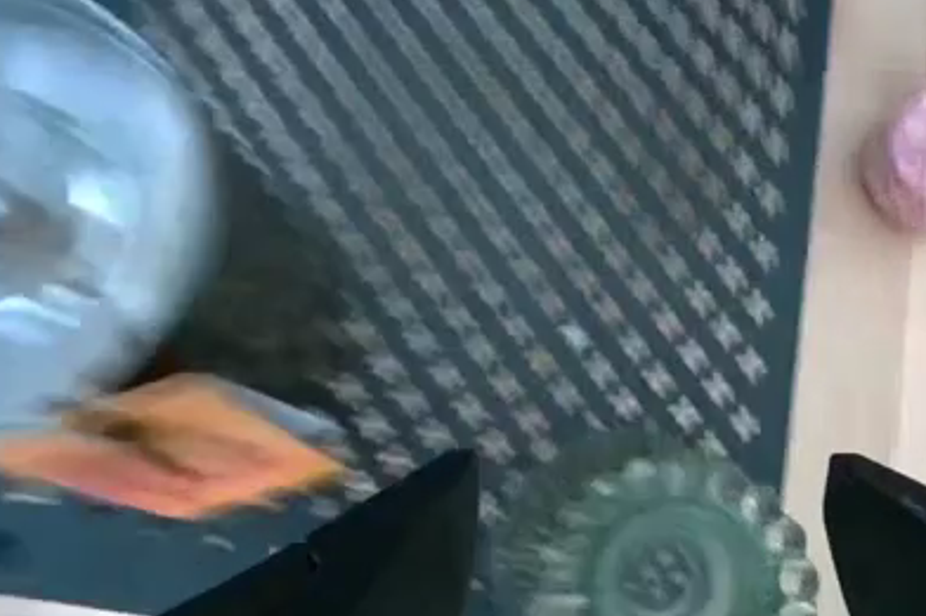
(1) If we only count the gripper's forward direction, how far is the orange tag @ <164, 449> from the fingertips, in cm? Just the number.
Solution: 0.9
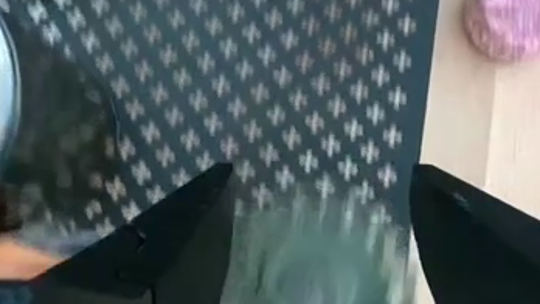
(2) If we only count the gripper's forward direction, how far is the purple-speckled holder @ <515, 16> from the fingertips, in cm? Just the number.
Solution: 22.6
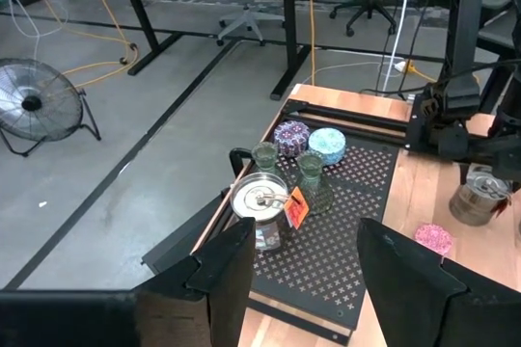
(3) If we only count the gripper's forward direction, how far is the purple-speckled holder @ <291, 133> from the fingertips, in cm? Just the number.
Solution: 44.2
